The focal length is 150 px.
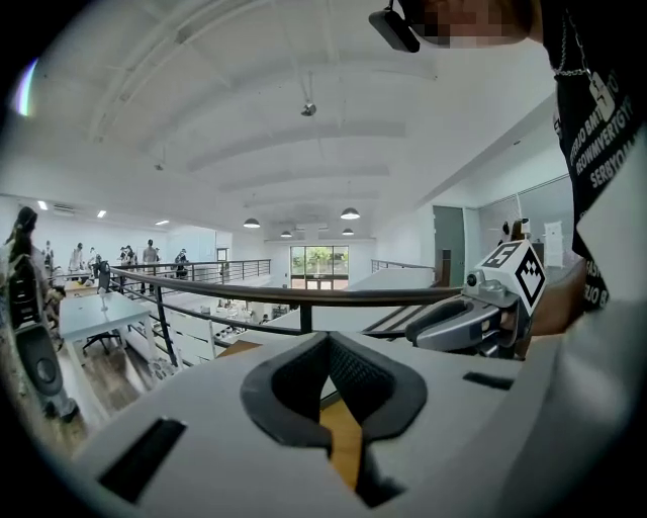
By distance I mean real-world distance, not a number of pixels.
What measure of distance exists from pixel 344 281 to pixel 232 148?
225.35 inches

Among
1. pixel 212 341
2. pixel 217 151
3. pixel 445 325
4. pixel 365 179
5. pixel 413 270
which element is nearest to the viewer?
pixel 445 325

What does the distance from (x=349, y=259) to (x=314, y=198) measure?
108.03 inches

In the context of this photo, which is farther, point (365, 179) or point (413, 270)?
point (365, 179)

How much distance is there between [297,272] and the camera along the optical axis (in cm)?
644.5

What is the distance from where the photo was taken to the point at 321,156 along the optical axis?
320.3cm

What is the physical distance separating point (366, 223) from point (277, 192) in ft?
11.761

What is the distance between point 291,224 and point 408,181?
14.806ft

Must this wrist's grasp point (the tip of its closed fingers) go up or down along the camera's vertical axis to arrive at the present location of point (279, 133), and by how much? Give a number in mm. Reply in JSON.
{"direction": "up", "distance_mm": 2617}

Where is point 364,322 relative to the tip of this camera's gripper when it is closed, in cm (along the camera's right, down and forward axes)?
(61.4, 92.4, 207.4)

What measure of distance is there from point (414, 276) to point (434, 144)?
6.682 ft

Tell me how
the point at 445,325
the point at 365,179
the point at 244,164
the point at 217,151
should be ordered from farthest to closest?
the point at 365,179 > the point at 244,164 > the point at 217,151 > the point at 445,325

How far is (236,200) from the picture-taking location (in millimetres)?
5228

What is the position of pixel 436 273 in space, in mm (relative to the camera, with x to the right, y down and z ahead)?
(1769, 248, 2086)

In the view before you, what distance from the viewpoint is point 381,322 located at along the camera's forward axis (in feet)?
7.008

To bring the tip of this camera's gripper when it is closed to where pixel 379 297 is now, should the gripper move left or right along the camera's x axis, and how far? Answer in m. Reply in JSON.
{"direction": "right", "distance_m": 0.262}

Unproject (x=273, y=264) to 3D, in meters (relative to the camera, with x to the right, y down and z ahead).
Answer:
(-2.134, 0.286, 6.379)

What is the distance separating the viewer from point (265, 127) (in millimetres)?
2395

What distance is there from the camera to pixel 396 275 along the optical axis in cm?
221.2

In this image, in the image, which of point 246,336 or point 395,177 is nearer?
point 246,336

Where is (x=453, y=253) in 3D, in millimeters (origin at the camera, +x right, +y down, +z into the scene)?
(3012, -103, 2933)

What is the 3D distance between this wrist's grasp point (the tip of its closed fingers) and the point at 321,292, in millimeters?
641

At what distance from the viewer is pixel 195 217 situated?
3.781m

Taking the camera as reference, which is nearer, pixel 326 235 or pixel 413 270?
pixel 413 270

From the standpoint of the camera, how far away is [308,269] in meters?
6.350

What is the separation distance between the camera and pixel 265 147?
2912mm

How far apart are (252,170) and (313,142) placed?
1.992 m
